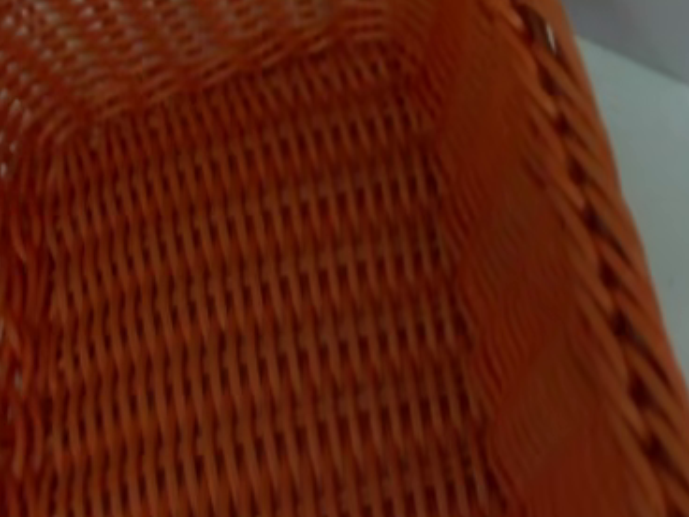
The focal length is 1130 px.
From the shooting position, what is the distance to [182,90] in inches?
15.94

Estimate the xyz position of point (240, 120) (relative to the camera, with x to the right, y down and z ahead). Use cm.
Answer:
(-3.7, -4.8, 39.8)

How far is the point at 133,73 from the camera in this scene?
1.304 feet

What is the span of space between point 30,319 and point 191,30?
11.0cm

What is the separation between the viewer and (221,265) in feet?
1.23

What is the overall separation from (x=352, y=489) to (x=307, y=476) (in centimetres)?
1.4

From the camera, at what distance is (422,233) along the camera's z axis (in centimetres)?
35.9

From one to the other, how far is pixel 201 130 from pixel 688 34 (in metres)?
0.17

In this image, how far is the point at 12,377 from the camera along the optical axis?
37.2 cm

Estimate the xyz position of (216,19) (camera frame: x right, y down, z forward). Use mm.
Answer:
(-43, -81, 381)

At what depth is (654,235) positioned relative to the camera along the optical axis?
0.33 meters

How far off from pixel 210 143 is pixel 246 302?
64 millimetres

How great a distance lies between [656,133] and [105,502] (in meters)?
0.20

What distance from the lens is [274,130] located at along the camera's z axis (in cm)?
39.2

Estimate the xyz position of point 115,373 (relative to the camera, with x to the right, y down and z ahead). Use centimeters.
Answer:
(-7.2, 3.6, 36.6)

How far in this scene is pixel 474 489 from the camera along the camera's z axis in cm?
32.1

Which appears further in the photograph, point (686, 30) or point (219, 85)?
point (219, 85)

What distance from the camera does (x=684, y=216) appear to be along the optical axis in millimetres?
332

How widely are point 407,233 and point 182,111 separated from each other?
0.327 feet

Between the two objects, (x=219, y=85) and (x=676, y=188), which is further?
(x=219, y=85)
